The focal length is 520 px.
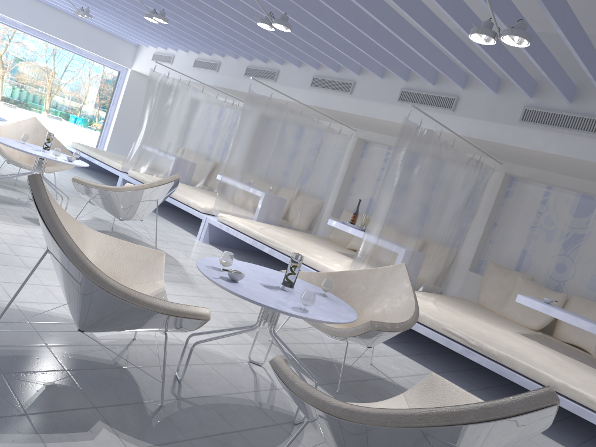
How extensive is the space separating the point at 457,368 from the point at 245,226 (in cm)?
258

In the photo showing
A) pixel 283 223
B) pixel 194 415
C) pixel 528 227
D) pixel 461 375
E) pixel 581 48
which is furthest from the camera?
pixel 283 223

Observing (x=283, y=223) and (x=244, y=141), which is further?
(x=283, y=223)

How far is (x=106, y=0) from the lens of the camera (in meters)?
7.01

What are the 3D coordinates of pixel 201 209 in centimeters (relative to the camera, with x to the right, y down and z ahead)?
(-114, -16, 616)

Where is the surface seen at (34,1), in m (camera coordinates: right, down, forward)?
(-4.36, -3.67, 8.61)

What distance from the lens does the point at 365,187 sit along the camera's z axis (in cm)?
737

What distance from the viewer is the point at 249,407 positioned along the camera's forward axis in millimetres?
2399

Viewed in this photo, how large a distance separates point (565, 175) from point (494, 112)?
1128mm

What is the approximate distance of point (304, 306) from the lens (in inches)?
92.6

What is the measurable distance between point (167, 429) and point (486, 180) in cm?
473

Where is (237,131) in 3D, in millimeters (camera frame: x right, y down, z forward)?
(-697, -1053, 5970)

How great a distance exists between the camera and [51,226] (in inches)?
75.5

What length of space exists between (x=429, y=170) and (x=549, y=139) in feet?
3.50

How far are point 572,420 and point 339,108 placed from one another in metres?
4.06

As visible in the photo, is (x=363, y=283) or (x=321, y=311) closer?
(x=321, y=311)

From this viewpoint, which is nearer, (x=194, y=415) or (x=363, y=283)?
(x=194, y=415)

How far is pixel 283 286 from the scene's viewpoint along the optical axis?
254 centimetres

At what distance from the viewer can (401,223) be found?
4.82 meters

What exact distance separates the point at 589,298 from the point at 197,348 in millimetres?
4246

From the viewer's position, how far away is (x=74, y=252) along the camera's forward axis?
1875mm

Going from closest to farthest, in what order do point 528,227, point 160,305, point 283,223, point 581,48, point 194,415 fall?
point 160,305 < point 194,415 < point 581,48 < point 528,227 < point 283,223

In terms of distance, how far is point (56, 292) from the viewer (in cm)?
299
